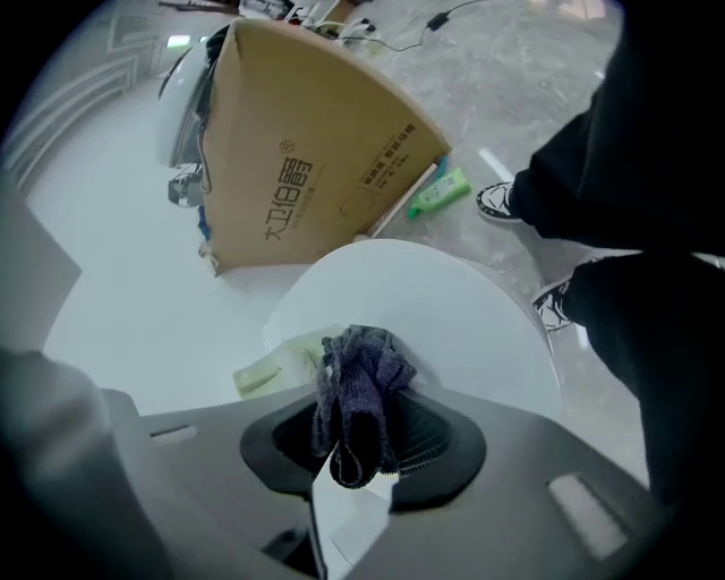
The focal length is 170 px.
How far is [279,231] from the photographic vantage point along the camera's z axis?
1.883 ft

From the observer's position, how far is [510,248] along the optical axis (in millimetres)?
356

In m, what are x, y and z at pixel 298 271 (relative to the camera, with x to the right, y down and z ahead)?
(-0.332, -0.123, 0.860)

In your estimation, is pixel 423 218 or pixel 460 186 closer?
pixel 460 186

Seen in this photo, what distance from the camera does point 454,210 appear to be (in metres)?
0.457

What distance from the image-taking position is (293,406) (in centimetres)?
6.6

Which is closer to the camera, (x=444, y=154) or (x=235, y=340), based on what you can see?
(x=444, y=154)

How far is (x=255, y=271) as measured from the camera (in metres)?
0.726

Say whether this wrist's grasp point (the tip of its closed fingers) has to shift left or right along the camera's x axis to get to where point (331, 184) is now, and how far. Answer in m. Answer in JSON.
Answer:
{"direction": "left", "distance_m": 0.084}

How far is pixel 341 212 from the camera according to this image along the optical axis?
595 mm

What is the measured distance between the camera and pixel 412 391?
83 millimetres

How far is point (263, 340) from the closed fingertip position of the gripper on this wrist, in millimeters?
553

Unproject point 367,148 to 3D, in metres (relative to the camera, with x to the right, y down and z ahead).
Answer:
(0.016, -0.389, 0.373)

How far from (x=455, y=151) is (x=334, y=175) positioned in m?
0.395

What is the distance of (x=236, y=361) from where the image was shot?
1.828 ft

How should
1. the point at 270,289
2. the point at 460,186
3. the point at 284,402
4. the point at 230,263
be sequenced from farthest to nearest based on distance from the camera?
1. the point at 270,289
2. the point at 230,263
3. the point at 460,186
4. the point at 284,402

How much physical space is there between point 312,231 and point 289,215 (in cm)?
13.3

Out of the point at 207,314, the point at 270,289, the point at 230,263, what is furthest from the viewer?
the point at 270,289

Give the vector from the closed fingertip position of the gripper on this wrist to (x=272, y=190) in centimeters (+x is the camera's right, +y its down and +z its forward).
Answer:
(-24.3, -34.4, 29.6)

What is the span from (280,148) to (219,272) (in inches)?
22.69

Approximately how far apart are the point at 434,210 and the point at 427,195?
2.10 inches

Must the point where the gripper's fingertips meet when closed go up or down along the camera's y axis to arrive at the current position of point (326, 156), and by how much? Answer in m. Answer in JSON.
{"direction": "up", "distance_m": 0.408}

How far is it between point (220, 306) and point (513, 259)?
102.2cm

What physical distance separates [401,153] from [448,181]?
16.1 cm

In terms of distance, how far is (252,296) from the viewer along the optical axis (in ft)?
2.242

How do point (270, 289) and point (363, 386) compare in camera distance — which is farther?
point (270, 289)

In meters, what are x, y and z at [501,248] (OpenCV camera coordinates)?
(0.375, -0.124, 0.375)
